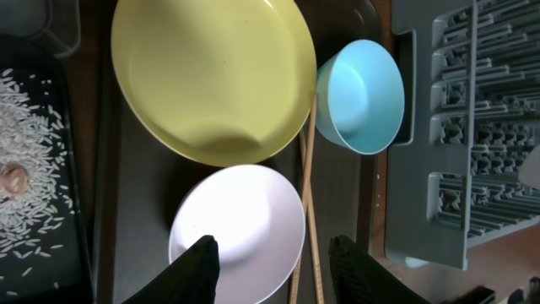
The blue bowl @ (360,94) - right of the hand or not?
yes
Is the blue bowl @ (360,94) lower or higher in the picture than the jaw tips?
higher
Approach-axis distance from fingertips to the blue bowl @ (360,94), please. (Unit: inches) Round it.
10 inches
